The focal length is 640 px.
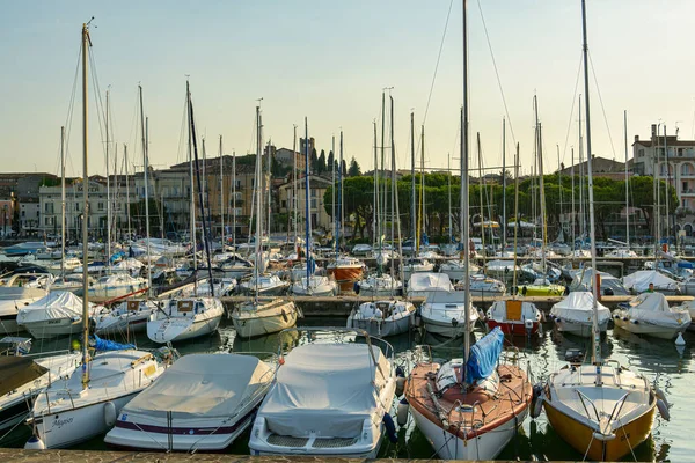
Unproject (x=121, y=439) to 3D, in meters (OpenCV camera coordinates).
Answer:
(-4.48, 4.12, 12.71)

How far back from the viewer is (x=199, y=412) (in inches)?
523

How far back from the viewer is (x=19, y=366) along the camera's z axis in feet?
50.8

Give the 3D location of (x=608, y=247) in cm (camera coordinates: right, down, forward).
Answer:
(2604, 156, 6400)

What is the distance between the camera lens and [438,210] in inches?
2936

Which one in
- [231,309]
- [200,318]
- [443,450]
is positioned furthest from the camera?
[231,309]

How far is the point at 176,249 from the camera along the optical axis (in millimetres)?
58375

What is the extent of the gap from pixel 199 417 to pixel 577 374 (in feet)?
27.9

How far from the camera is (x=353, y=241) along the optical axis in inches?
2975

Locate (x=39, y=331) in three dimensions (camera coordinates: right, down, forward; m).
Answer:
(-12.76, 4.16, 26.64)

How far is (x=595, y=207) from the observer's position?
236 feet

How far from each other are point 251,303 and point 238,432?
14170 millimetres

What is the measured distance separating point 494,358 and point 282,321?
13762mm

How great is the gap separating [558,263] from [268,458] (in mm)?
47137

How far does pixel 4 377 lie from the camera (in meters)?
15.0

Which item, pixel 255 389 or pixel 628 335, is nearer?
pixel 255 389

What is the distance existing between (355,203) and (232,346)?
51054mm

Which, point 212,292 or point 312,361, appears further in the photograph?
point 212,292

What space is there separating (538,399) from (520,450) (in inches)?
46.7

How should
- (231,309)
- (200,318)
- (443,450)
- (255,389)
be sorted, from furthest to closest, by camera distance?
(231,309) > (200,318) > (255,389) > (443,450)

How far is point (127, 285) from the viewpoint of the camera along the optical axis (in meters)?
36.0

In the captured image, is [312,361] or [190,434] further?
[312,361]

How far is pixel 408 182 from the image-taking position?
7762cm
